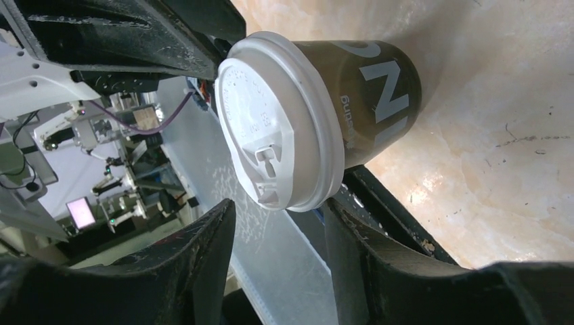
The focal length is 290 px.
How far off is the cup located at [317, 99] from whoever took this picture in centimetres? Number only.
11.3
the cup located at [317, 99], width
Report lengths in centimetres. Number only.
10.8
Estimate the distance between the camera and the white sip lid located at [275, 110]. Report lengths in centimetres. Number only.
11.8
